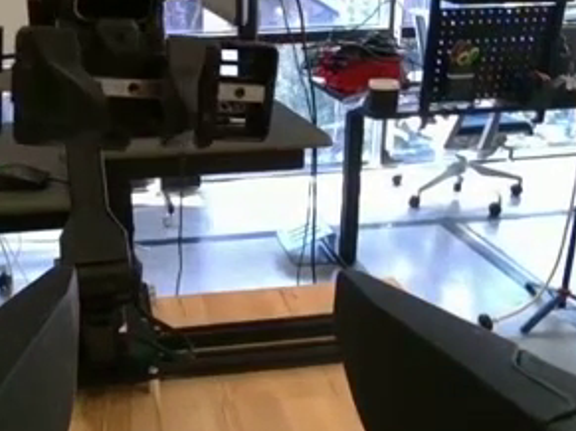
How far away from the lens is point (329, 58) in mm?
2803

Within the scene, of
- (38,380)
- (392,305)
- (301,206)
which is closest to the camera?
(38,380)

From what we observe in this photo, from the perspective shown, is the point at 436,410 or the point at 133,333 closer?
the point at 436,410

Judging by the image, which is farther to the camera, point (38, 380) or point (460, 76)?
point (460, 76)

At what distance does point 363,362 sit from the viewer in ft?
0.326

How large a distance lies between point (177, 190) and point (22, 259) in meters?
1.015

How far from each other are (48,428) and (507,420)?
0.053 meters

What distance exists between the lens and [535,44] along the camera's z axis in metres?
2.358

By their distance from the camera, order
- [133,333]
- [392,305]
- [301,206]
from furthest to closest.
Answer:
[301,206], [133,333], [392,305]

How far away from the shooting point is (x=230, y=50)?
1.174 feet

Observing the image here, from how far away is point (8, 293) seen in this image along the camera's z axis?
91.68 inches

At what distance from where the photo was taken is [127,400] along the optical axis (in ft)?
2.146

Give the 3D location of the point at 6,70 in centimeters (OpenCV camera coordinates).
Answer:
(-14.7, -7.7, 31.4)

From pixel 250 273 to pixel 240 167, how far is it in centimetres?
171.0

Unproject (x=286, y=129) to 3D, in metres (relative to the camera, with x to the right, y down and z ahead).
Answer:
(-0.007, -0.155, 1.164)

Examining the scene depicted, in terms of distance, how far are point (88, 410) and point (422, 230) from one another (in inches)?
113.44

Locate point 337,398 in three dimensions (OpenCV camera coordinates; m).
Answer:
(0.047, 0.186, 0.683)

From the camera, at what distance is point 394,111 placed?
238.3cm

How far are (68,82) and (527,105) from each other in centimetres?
234.2

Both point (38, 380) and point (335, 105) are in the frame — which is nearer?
point (38, 380)

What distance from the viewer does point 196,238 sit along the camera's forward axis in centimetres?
305.5

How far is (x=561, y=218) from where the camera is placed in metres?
3.576

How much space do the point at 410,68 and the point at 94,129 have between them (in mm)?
2433
